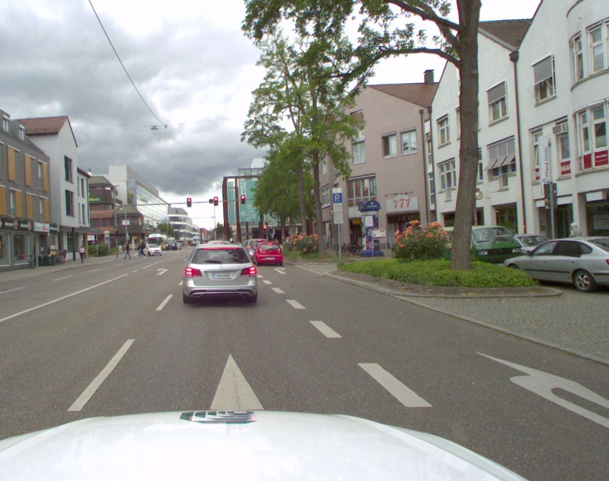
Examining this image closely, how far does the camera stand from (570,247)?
14349mm

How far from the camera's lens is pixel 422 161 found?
42.9 m

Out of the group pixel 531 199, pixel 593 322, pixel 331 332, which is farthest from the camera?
pixel 531 199

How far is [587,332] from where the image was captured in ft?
26.2

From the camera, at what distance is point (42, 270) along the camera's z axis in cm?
2674

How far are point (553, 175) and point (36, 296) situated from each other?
25718 millimetres

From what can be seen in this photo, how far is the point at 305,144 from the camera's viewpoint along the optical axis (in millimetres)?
27619

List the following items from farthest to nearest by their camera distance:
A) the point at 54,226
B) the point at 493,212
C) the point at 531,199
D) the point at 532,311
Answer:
the point at 54,226 > the point at 493,212 > the point at 531,199 > the point at 532,311

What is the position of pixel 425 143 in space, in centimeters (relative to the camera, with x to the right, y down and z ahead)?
(995, -835, 4259)

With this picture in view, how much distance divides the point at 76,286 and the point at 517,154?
83.8 ft

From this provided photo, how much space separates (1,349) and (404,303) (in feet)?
27.9

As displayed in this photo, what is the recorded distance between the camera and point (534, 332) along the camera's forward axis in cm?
791

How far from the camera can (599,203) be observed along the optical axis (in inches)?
1096

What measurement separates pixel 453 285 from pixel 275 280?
6.89 metres

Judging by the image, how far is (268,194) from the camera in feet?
132

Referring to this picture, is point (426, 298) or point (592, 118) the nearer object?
point (426, 298)

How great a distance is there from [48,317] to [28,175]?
2651 centimetres

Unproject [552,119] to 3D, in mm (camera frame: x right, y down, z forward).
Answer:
(12310, -6171, 26609)

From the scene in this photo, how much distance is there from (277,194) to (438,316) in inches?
1273

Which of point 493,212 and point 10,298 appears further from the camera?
point 493,212

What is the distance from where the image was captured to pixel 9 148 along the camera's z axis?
26644 mm

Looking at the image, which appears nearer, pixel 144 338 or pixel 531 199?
pixel 144 338

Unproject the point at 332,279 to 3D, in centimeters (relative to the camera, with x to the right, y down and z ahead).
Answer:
(88, 148, 1782)
